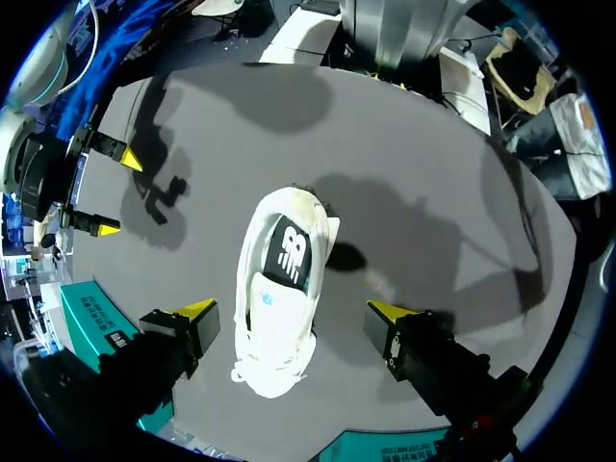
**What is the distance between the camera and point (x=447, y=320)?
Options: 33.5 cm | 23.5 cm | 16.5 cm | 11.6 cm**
23.5 cm

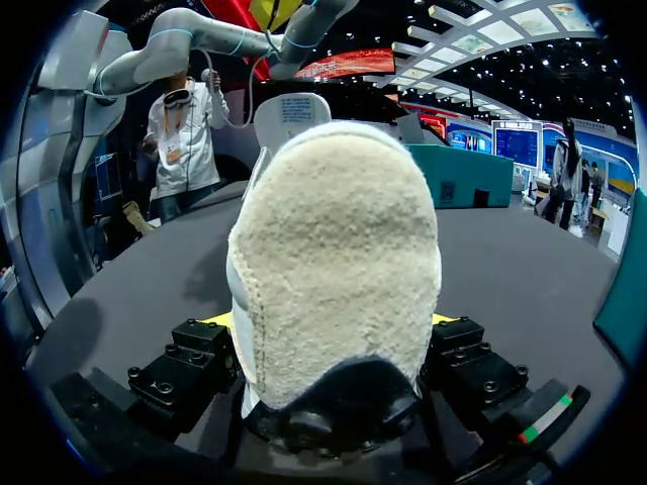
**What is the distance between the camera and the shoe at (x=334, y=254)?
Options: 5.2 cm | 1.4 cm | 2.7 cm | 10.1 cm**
5.2 cm

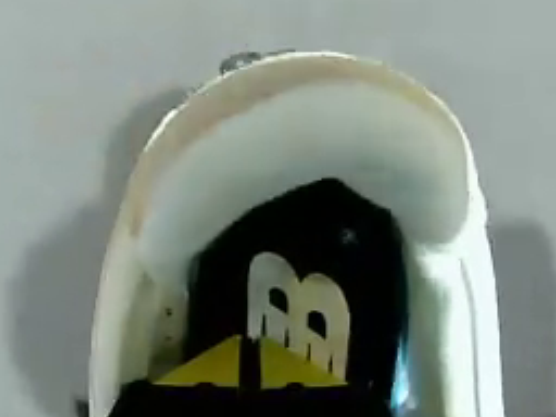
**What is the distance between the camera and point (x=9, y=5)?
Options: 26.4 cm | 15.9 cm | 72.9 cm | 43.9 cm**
15.9 cm

